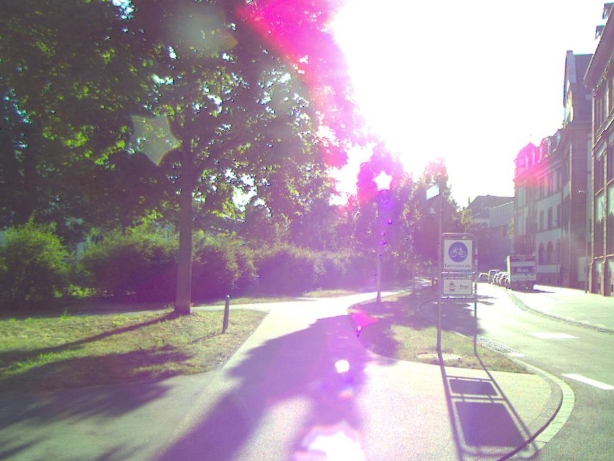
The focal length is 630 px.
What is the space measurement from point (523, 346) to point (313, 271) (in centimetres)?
2422

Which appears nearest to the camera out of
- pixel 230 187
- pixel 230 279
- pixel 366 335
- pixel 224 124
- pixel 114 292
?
pixel 366 335

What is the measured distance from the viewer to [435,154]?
47.2 meters

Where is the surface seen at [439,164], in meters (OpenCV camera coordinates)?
(10.01, -4.71, 46.38)

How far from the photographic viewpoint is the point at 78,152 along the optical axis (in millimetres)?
15376

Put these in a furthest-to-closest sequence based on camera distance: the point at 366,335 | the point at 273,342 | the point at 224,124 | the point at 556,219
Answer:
1. the point at 556,219
2. the point at 224,124
3. the point at 366,335
4. the point at 273,342

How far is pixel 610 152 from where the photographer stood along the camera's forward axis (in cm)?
3608

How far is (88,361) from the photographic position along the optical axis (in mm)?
8536

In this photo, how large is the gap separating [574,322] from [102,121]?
42.3 feet

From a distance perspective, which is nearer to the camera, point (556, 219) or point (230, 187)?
point (230, 187)

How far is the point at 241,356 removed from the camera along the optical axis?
9.18 meters

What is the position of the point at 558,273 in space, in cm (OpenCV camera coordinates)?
(2838, 460, 6779)

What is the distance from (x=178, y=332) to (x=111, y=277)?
38.7 feet

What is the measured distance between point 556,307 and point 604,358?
1313 centimetres

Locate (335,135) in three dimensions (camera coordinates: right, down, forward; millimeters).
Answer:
(824, -2468, 17221)

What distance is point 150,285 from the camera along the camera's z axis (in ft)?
77.3

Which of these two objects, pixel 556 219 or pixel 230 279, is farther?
pixel 556 219

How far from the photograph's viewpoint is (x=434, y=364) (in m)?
9.34

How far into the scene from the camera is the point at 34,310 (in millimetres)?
17125

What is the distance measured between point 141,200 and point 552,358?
38.1ft

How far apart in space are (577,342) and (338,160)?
866 cm

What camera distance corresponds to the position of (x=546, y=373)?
8.90m

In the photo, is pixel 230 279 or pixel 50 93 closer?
pixel 50 93
